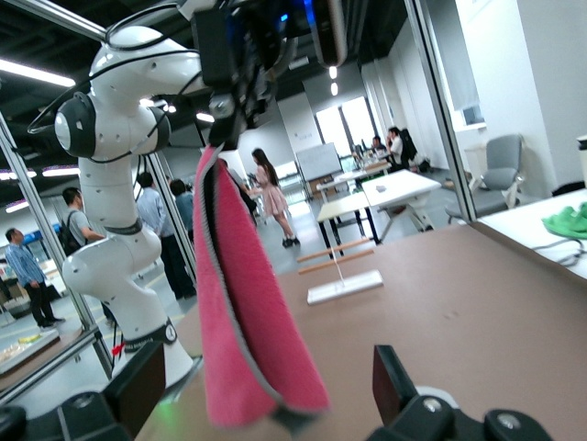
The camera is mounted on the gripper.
(1) left or right to line up w/ the cloth at <261, 372>?
Solution: left
(2) tell me up or down in the wrist image to point at the cloth at <261, 372>
Solution: down
(3) Range to the cloth at <261, 372>?
Solution: 25.8 cm
